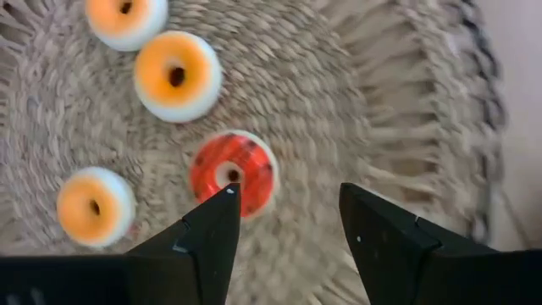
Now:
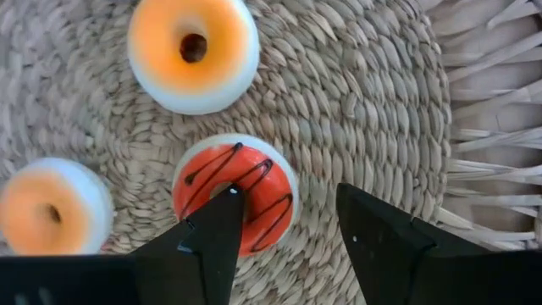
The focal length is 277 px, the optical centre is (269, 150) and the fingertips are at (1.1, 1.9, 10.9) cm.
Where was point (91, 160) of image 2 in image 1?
[116, 168]
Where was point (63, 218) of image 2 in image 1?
[101, 210]
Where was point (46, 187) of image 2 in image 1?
[88, 188]
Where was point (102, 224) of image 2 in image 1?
[127, 213]
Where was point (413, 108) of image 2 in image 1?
[336, 96]
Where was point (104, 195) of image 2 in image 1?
[128, 191]
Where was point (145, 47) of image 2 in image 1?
[145, 81]
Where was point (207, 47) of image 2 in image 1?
[186, 75]
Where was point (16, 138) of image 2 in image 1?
[63, 159]
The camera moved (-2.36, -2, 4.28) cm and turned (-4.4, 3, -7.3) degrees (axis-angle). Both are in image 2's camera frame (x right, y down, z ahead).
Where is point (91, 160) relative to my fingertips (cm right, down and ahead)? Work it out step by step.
In image 1: (116, 168)
Lens distortion: small
Corrected for the turn = (116, 168) rotated by (4.4, -3, 7.3) degrees = (97, 126)
Parallax in y = 126 - 160 = -34 px
Pixels from centre = 126 - 150 = -24 px
Depth = (focal length * move down - pixels from centre * move ahead) / parallax = (277 * (-2) - (-24) * 4.28) / (-34) = (-554 - (-102.72)) / (-34) = -451.28 / (-34) = 13.3 cm
Right of the camera = (x - centre x) * depth / focal length = (91 - 269) * 13.3 / 277 = -8.5 cm
Down from the camera = (y - centre y) * depth / focal length = (160 - 150) * 13.3 / 277 = 0.5 cm
Offset = (right, down, depth) - fingertips = (-8.5, 0.5, 13.3) - (1.1, 1.9, 10.9) = (-9.6, -1.4, 2.4) cm
Is that point where the fingertips would close? no
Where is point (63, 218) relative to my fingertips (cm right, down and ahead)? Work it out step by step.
In image 1: (101, 210)
Lens distortion: small
Corrected for the turn = (101, 210) rotated by (4.4, -3, 7.3) degrees = (77, 167)
Parallax in y = 167 - 218 = -51 px
Pixels from centre = 167 - 150 = 17 px
Depth = (focal length * move down - pixels from centre * move ahead) / parallax = (277 * (-2) - 17 * 4.28) / (-51) = (-554 - 72.76) / (-51) = -626.76 / (-51) = 12.3 cm
Right of the camera = (x - centre x) * depth / focal length = (63 - 269) * 12.3 / 277 = -9.1 cm
Down from the camera = (y - centre y) * depth / focal length = (218 - 150) * 12.3 / 277 = 3.0 cm
Offset = (right, down, depth) - fingertips = (-9.1, 3.0, 12.3) - (1.1, 1.9, 10.9) = (-10.2, 1.1, 1.4) cm
Is that point where the fingertips would close? no
